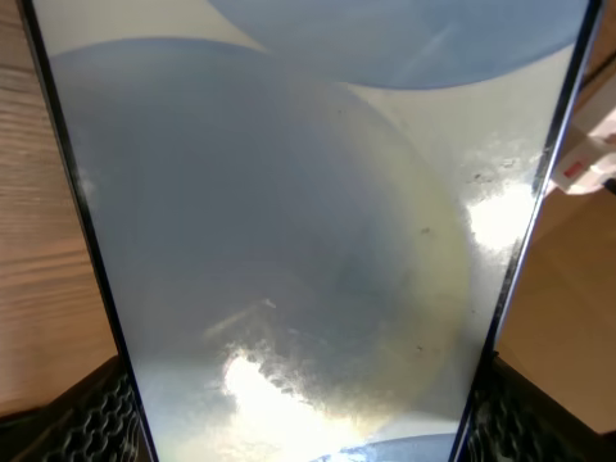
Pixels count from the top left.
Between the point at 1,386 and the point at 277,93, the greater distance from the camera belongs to the point at 1,386.
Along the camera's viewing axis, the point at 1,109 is five inches out.
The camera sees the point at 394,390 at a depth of four inches.
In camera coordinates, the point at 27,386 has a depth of eleven inches.
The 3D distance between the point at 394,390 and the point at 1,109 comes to six inches.
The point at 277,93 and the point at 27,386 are thirteen inches apart.
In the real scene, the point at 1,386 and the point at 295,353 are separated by eleven inches, point to point.
